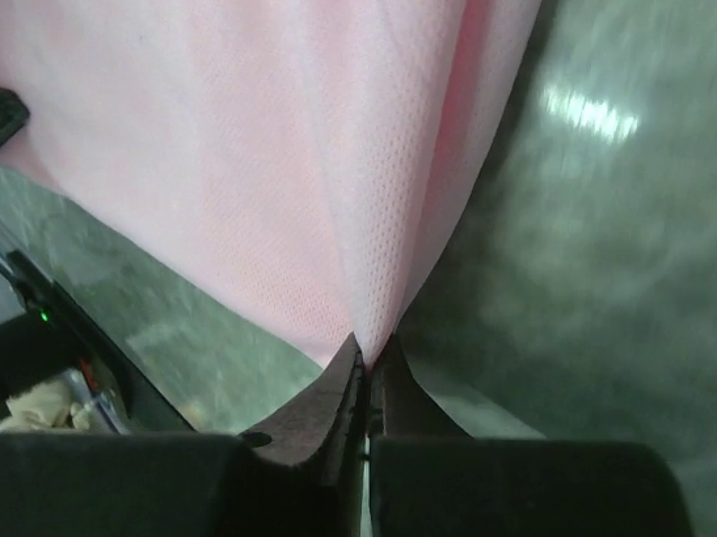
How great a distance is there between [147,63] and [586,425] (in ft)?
0.54

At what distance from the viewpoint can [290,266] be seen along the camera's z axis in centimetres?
15.8

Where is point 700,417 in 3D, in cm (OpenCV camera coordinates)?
(6.9, 3.0, 9.8)

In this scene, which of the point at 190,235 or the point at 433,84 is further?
the point at 190,235

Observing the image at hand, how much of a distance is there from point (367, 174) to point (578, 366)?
0.211 ft

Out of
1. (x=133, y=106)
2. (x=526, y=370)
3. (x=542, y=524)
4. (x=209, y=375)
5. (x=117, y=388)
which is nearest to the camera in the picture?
(x=542, y=524)

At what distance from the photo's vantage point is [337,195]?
127 mm

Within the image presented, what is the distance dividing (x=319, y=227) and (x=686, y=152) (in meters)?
0.09

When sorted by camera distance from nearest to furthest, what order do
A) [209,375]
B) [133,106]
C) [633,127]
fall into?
1. [633,127]
2. [133,106]
3. [209,375]

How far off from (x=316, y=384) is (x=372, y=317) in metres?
0.03

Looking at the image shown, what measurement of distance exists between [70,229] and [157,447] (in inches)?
14.75

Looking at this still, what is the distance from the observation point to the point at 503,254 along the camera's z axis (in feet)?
0.38

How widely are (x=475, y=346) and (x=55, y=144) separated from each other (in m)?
0.20

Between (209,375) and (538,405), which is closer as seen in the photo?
(538,405)

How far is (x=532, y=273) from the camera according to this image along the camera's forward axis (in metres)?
0.11

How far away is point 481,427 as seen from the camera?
14.7 cm

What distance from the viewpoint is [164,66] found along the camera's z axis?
160mm

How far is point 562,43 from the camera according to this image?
0.09 m

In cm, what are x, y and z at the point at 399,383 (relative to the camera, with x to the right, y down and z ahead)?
(0.8, 2.3, 10.1)

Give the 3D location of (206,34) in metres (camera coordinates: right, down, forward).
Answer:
(-0.041, -0.063, 0.142)

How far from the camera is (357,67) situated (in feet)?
0.35

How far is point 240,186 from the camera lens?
0.16 meters

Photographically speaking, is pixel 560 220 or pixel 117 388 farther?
pixel 117 388
